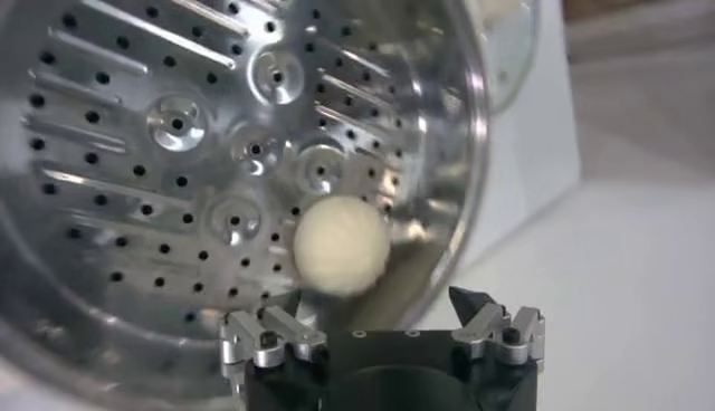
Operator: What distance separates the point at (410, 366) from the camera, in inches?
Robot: 5.4 in
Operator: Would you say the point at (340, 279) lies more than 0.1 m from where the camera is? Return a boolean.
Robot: true
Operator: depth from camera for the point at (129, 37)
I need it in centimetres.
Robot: 21.0 cm
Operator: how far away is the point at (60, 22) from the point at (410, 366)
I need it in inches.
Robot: 9.7 in
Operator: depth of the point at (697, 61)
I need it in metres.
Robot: 0.976 m
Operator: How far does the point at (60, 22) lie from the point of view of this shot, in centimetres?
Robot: 19.4 cm
